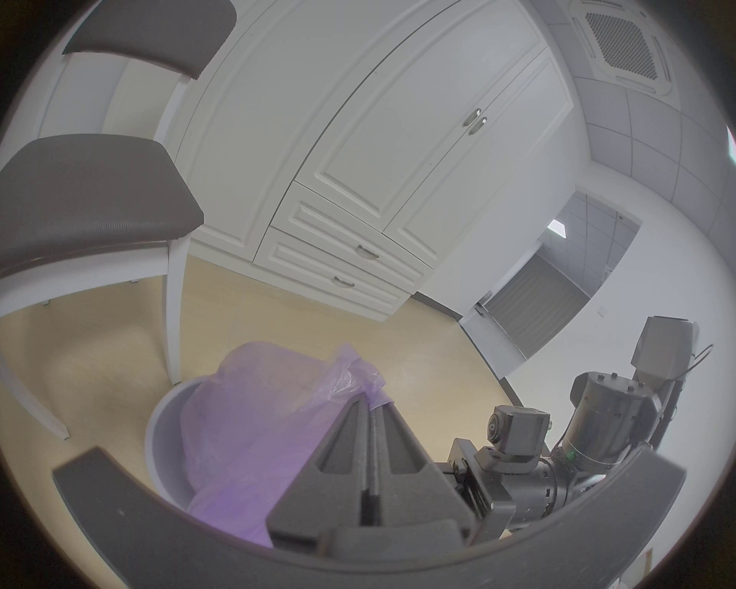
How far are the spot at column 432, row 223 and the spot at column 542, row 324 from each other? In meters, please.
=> 6.552
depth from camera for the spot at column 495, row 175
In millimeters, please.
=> 732
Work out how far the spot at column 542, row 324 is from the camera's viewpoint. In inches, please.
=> 189.2
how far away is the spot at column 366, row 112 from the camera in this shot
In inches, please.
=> 19.3
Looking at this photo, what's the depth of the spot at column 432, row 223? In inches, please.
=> 32.8
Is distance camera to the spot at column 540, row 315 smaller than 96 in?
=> no
